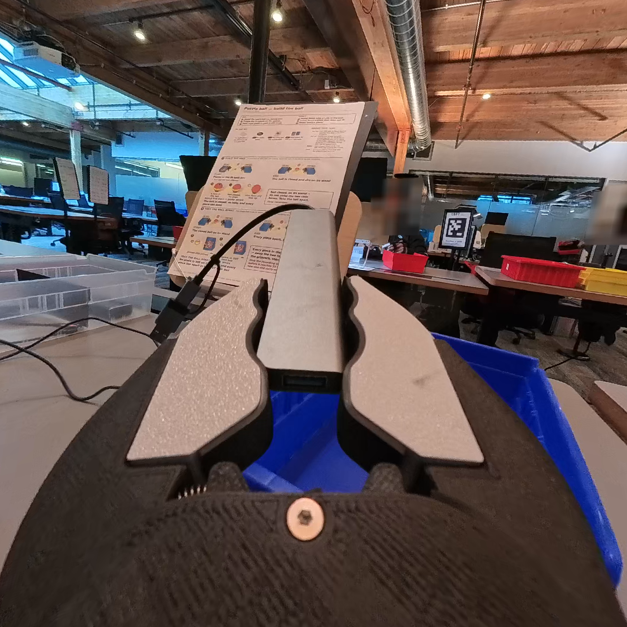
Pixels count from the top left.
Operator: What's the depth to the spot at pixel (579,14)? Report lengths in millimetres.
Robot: 3066 millimetres
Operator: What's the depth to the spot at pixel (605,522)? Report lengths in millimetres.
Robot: 161 millimetres
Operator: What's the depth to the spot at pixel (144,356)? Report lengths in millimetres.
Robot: 477 millimetres
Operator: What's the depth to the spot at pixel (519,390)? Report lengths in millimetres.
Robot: 381 millimetres
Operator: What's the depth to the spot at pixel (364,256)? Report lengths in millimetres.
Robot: 2193 millimetres
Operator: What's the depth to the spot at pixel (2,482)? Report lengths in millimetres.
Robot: 244 millimetres
